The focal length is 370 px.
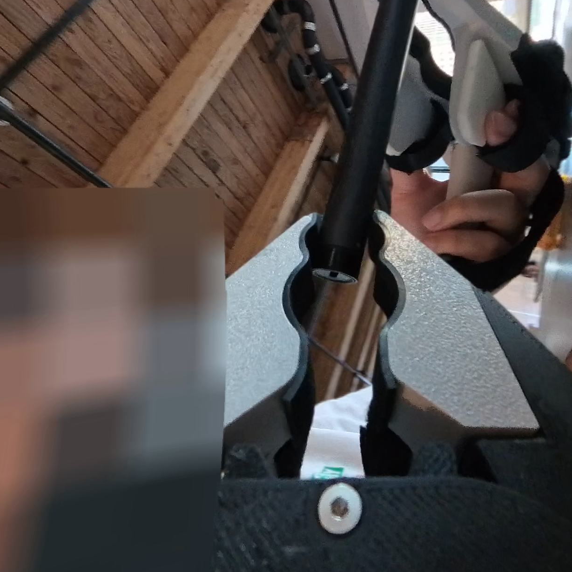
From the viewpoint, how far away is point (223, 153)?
3.014 metres

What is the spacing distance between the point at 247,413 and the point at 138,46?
2840 mm

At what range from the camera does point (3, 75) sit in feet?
6.131

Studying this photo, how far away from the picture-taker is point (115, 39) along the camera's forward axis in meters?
2.219

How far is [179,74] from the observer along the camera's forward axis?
2469mm

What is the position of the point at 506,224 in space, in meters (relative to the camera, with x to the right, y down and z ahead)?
(0.118, -0.033, 0.180)

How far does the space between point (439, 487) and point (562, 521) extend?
1.6cm

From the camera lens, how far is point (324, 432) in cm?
35.2

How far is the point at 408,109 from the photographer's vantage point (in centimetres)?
18.2

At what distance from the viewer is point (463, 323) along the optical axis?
80 mm

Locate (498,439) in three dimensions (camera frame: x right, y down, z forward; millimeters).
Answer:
(36, 25, 60)

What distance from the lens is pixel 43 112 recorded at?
2.038m

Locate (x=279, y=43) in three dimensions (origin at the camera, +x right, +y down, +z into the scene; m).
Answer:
(-0.035, -2.175, 3.195)

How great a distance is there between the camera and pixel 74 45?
6.787 feet
